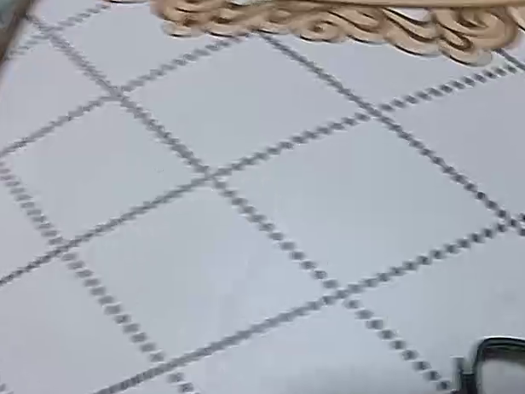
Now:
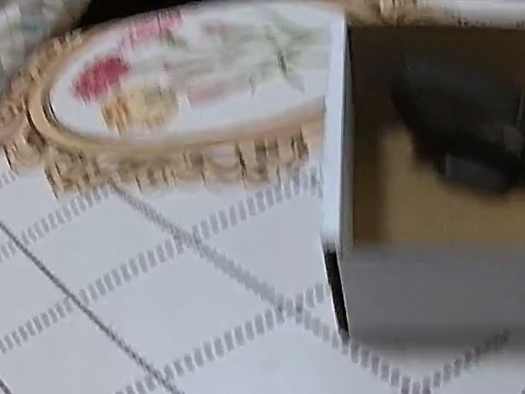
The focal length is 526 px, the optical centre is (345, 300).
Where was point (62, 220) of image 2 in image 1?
[184, 68]
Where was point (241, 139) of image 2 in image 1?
[435, 4]
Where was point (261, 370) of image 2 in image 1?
[476, 298]
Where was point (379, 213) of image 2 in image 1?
out of view
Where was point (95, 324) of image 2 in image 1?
[240, 211]
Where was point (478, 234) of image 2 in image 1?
out of view
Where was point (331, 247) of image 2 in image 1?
out of view
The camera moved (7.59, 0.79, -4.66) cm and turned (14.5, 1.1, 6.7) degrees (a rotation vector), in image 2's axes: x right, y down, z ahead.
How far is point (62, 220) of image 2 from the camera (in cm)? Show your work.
Match in image 1: (184, 68)
Lens distortion: too large to triangulate
Depth ≈ 25.1 cm
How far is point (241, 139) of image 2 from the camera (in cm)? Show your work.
Match in image 1: (435, 4)
Lens distortion: too large to triangulate
Depth ≈ 26.5 cm
